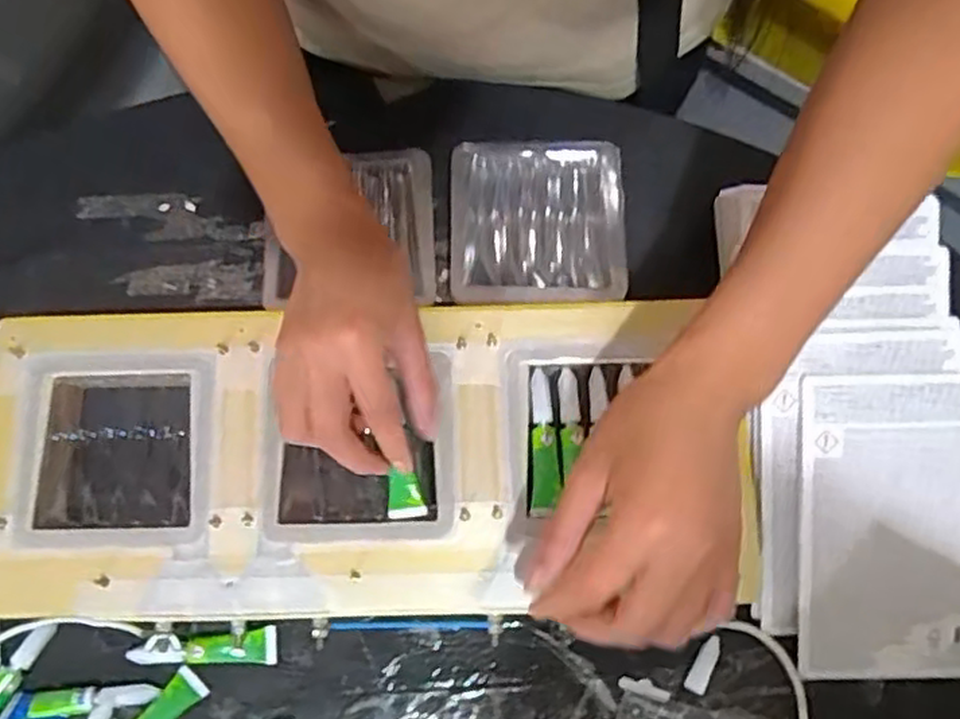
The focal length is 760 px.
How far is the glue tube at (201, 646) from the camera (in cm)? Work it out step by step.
Edge pixels: (126, 651), (278, 649)
Real size ≈ 8.5 cm
Apparent size = √((278 - 126)² + (651 - 649)²) = 152 px
Depth = focal length × real size / apparent size = 760 × 8.5 / 152 = 42.5 cm
